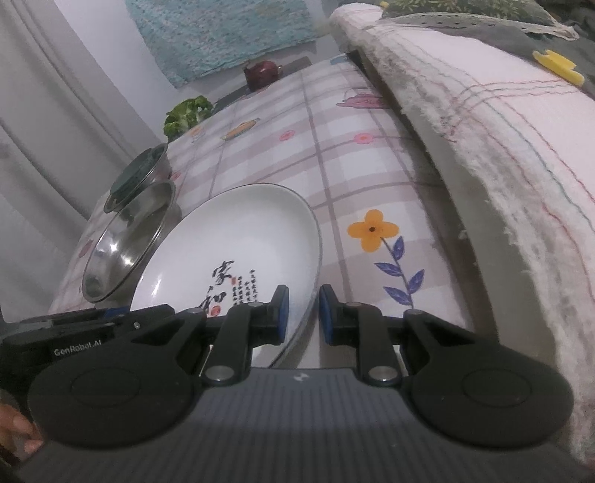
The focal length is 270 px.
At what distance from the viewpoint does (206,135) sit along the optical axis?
512 mm

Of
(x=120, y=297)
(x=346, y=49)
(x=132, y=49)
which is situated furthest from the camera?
(x=132, y=49)

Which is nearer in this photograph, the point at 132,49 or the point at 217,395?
the point at 217,395

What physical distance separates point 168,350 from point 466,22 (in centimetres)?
47.1

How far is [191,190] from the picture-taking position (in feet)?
1.237

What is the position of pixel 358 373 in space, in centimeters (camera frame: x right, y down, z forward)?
(1.3, 3.5, 5.8)

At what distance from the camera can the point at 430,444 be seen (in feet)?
0.108

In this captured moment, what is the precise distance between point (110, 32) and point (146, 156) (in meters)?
1.940

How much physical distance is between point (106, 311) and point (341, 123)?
315 millimetres

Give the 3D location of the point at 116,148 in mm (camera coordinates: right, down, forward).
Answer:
(-1308, -545, 1598)

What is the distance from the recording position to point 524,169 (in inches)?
3.99

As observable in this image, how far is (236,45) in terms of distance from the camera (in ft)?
5.754

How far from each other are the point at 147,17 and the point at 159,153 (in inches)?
80.50

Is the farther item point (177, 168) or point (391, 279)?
point (177, 168)

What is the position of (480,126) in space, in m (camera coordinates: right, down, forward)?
(0.107, -0.060, 0.134)

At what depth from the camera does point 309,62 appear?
2.450ft

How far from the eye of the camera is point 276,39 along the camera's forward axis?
1.736 metres

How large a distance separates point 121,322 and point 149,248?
114mm

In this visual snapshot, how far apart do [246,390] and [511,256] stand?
4.64 inches

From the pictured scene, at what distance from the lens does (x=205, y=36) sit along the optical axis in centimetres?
167.1

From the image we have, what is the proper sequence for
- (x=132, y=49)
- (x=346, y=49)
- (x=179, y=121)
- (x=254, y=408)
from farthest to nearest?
(x=132, y=49) → (x=179, y=121) → (x=346, y=49) → (x=254, y=408)

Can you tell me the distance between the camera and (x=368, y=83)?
0.369 metres

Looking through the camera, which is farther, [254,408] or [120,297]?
[120,297]
